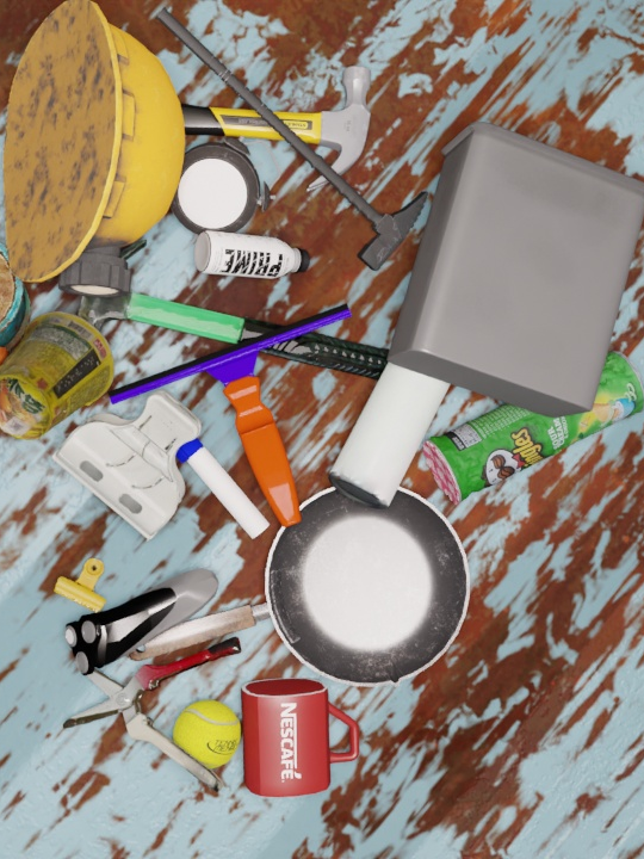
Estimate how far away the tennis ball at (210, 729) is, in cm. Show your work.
Opposite edges: (179, 714), (235, 753)
Physical size across the line of sight ≈ 6.8 cm
Size in the image = √((235 - 179)² + (753 - 714)²) = 68 px
Focal length ≈ 1090 px
Depth = focal length × physical size / size in the image = 1090 × 6.8 / 68 = 109.0 cm
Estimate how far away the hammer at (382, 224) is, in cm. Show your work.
Opposite edges: (154, 15), (424, 206)
Physical size across the line of sight ≈ 32.3 cm
Size in the image = √((424 - 154)² + (206 - 15)²) = 331 px
Depth = focal length × physical size / size in the image = 1090 × 32.3 / 331 = 106.4 cm
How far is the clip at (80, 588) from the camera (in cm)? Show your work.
Opposite edges: (90, 558), (90, 611)
Physical size across the line of sight ≈ 5.3 cm
Size in the image = 611 - 558 = 53 px
Depth = focal length × physical size / size in the image = 1090 × 5.3 / 53 = 109.0 cm
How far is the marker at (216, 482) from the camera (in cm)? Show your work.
Opposite edges: (182, 444), (265, 530)
Physical size across the line of sight ≈ 12.0 cm
Size in the image = √((265 - 182)² + (530 - 444)²) = 120 px
Depth = focal length × physical size / size in the image = 1090 × 12.0 / 120 = 109.0 cm
